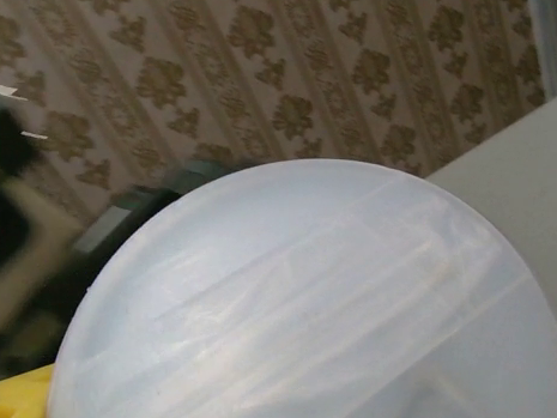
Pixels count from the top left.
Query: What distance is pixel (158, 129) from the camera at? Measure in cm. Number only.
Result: 65
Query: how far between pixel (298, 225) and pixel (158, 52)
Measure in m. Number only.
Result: 0.60
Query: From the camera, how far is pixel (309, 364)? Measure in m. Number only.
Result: 0.06
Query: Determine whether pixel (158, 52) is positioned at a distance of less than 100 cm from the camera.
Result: Yes.
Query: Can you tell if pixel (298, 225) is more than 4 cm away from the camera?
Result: Yes.
